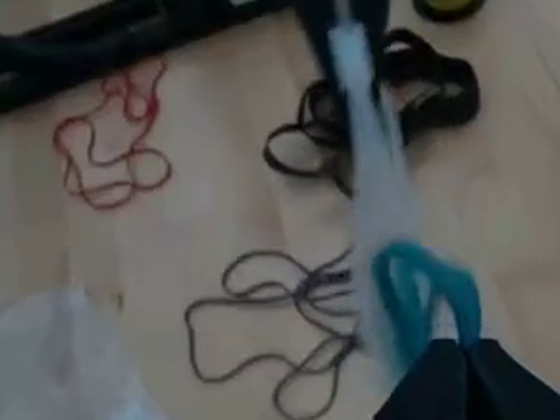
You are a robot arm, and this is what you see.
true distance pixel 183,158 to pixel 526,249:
12 inches
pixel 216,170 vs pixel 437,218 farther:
pixel 216,170
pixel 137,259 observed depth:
20 inches
